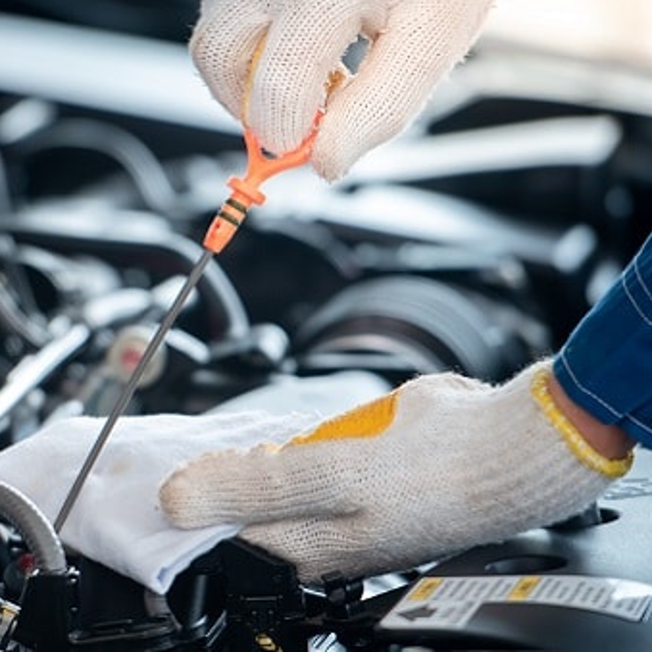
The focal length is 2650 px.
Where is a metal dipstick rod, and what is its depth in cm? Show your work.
Position in the image: (212, 249)
Opposite edges: (54, 529), (316, 118)
Size in pixels = √((316 - 54)² + (529 - 118)²) = 487 px
Actual size ≈ 21.2 cm
Depth = focal length · actual size / size in pixels = 2650 · 21.2 / 487 = 115.4 cm
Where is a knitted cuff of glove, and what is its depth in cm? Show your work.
Position in the image: (576, 435)
Opposite edges: (529, 381), (616, 477)
Size in pixels = √((616 - 529)² + (477 - 381)²) = 130 px
Actual size ≈ 5.3 cm
Depth = focal length · actual size / size in pixels = 2650 · 5.3 / 130 = 108.0 cm
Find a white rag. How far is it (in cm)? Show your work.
Position in the image: (147, 464)
Opposite edges: (43, 510), (385, 387)
Size in pixels = √((385 - 43)² + (510 - 387)²) = 363 px
Actual size ≈ 15.8 cm
Depth = focal length · actual size / size in pixels = 2650 · 15.8 / 363 = 115.3 cm
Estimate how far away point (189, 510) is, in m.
1.101
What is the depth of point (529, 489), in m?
1.084
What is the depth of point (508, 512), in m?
1.092
